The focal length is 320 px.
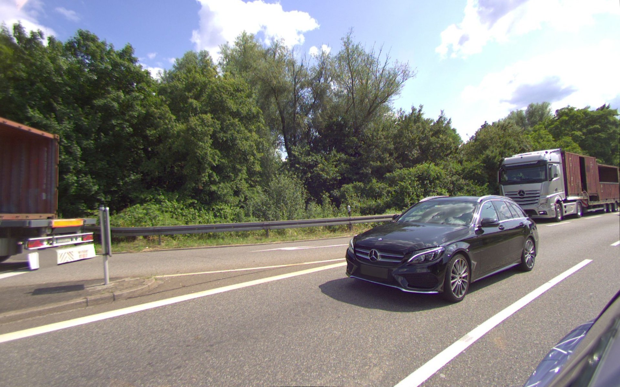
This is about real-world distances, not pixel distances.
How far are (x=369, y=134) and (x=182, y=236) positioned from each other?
19.9 m

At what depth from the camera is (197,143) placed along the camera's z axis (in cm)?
1812

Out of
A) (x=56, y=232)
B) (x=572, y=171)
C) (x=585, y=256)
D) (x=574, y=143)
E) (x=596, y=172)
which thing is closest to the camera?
(x=585, y=256)

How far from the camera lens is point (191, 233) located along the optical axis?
39.2 ft

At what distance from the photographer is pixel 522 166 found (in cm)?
1919

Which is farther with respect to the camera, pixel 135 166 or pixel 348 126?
pixel 348 126

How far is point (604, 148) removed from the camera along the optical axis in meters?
43.8

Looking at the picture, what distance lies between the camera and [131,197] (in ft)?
57.5

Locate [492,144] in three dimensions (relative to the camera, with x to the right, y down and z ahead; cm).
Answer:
(1790, -418, 3080)

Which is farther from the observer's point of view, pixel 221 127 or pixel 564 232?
pixel 221 127

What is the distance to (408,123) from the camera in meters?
29.1

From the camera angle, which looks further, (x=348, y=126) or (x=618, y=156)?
(x=618, y=156)

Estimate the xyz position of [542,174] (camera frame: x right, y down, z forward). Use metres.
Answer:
(12.65, -0.80, 17.17)

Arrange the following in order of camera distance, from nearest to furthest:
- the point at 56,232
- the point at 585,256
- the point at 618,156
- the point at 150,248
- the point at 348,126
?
1. the point at 585,256
2. the point at 56,232
3. the point at 150,248
4. the point at 348,126
5. the point at 618,156

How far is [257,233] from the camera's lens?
1340cm

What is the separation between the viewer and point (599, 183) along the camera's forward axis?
21.9 meters

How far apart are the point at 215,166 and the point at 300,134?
11988mm

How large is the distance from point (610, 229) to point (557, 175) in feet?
15.7

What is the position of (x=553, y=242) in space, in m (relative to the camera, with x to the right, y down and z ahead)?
(7.41, 1.51, 9.57)

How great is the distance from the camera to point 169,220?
49.8ft

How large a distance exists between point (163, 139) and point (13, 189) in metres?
9.02

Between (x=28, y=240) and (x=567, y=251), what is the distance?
13.4 m

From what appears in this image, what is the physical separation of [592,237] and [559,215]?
7.81 meters
